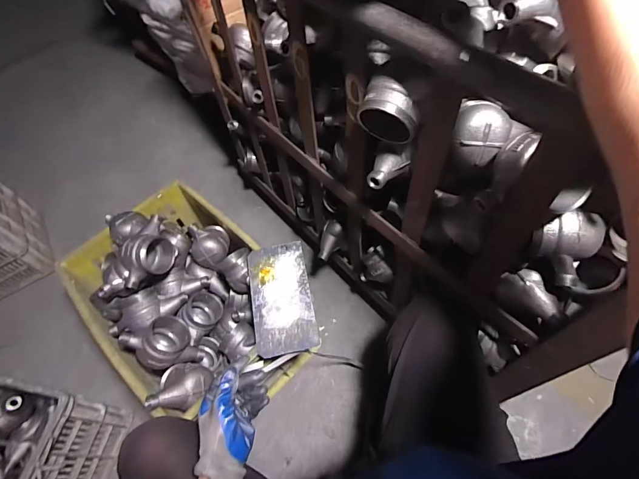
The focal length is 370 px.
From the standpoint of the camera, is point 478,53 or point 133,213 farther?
point 133,213

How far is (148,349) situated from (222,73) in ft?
2.23

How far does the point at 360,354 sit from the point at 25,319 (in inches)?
39.81

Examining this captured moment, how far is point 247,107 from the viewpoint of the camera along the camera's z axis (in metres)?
0.85

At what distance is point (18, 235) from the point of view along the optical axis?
3.514 feet

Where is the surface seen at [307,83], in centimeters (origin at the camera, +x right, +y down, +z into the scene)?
(-1.8, -25.7, 60.2)

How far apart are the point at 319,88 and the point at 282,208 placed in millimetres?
538

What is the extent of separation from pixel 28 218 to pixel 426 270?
50.21 inches

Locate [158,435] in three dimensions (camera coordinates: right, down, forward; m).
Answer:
(-0.225, 0.274, 0.513)

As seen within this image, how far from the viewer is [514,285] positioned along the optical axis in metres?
0.51

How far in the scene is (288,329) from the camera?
0.70 m

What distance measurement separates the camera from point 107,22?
5.871ft

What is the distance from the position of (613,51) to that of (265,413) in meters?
0.91

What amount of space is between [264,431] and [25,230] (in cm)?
94.6

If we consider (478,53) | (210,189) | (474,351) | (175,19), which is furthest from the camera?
(210,189)

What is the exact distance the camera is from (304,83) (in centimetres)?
60.4

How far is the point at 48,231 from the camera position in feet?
4.13

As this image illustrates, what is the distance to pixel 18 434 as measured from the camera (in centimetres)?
81.2

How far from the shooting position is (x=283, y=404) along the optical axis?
0.91m

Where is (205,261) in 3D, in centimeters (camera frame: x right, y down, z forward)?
(-26.6, 5.2, 85.9)

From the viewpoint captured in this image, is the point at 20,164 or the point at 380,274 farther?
the point at 20,164

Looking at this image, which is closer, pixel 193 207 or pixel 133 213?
pixel 133 213

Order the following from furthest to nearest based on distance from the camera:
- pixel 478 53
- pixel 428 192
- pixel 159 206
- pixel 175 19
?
pixel 175 19, pixel 159 206, pixel 428 192, pixel 478 53
